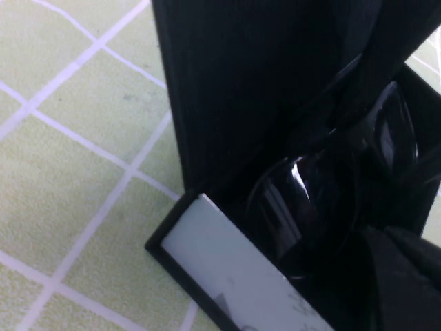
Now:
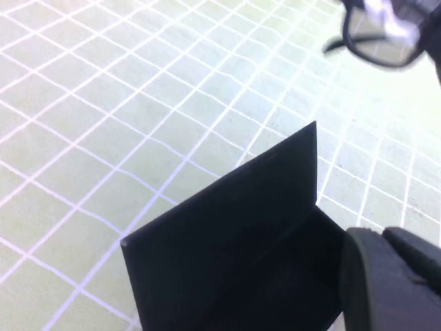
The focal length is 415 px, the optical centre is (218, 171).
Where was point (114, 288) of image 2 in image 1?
[92, 116]
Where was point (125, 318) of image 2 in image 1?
[116, 162]
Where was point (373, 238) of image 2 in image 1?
on the gripper
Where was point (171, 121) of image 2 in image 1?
out of view
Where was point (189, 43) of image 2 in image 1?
out of view
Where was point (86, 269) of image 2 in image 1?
[40, 81]
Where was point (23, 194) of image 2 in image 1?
out of view
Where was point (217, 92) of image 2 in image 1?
out of view
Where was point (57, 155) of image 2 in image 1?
out of view
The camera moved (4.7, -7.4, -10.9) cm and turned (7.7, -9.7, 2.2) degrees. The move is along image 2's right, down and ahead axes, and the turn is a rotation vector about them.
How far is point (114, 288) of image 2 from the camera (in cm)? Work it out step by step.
In image 1: (92, 116)
Lens distortion: small
Corrected for the turn = (92, 116) rotated by (-7.7, 9.7, -2.2) degrees = (166, 176)
Parallax in y = 176 − 288 = -112 px
Pixels from centre = 176 − 171 = 5 px
Depth = (focal length × move down − pixels from centre × move ahead) / parallax = (415 × (-7.4) − 5 × (-10.9)) / (-112) = (-3071 − (-54.5)) / (-112) = -3016.5 / (-112) = 26.9 cm
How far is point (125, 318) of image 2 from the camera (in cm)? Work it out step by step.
In image 1: (116, 162)
Lens distortion: small
Corrected for the turn = (116, 162) rotated by (-7.7, 9.7, -2.2) degrees = (189, 220)
Parallax in y = 220 − 318 = -98 px
Pixels from centre = 220 − 171 = 49 px
Depth = (focal length × move down − pixels from centre × move ahead) / parallax = (415 × (-7.4) − 49 × (-10.9)) / (-98) = (-3071 − (-534.1)) / (-98) = -2536.9 / (-98) = 25.9 cm
